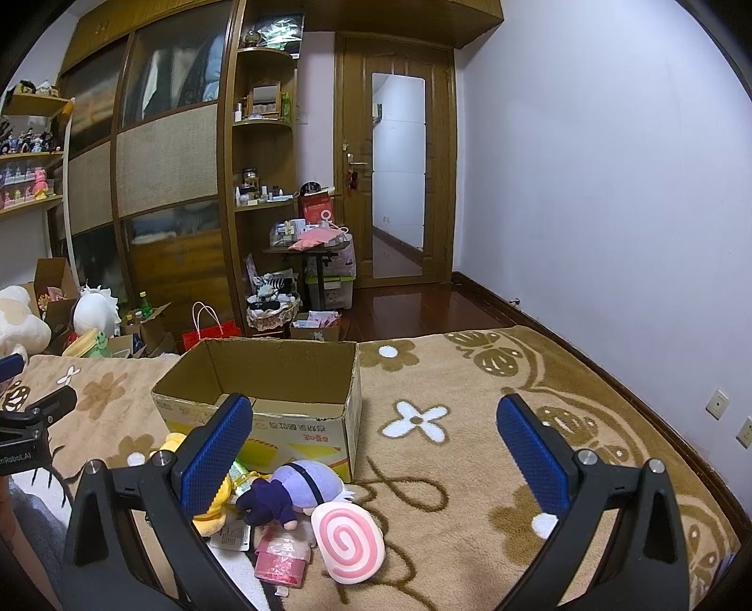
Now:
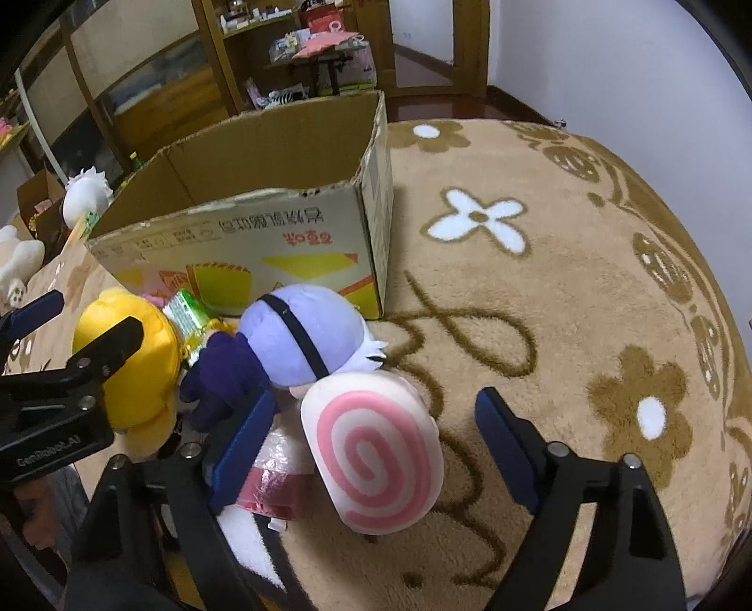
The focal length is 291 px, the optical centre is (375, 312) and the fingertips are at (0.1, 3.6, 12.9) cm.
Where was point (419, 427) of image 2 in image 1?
[372, 529]
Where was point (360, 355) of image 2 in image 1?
[341, 496]
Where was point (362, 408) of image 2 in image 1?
[343, 516]
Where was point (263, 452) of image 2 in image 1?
[279, 546]
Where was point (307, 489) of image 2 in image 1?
[305, 568]
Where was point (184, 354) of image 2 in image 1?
[232, 487]
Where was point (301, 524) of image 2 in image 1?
[298, 590]
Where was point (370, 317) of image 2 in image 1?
[345, 482]
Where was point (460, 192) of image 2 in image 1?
[406, 403]
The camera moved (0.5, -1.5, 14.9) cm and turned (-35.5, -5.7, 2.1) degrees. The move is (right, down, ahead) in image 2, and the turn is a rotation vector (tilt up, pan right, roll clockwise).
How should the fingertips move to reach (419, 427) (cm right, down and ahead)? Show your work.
Match in image 1: (372, 529)
Lens distortion: too large to triangulate
Depth ≈ 11.0 cm
Right of the camera ≈ 1.8 cm
Down from the camera ≈ 4.7 cm
From the fingertips = (right, down, depth) - fingertips = (1.8, 4.7, 11.0) - (0.1, 3.6, 12.9) = (1.7, 1.1, -1.9) cm
Between the fingers? yes
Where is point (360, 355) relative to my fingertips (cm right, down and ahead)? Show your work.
Match in image 1: (341, 496)
Lens distortion: too large to triangulate
Depth ≈ 14.4 cm
Right of the camera = (x - centre x) · depth / focal length = (360 - 375) · 14.4 / 291 = -0.7 cm
Down from the camera = (y - centre y) · depth / focal length = (355 - 312) · 14.4 / 291 = 2.1 cm
From the fingertips = (right, down, depth) - fingertips = (-0.7, 2.1, 14.4) - (0.1, 3.6, 12.9) = (-0.8, -1.5, 1.5) cm
Between the fingers? no
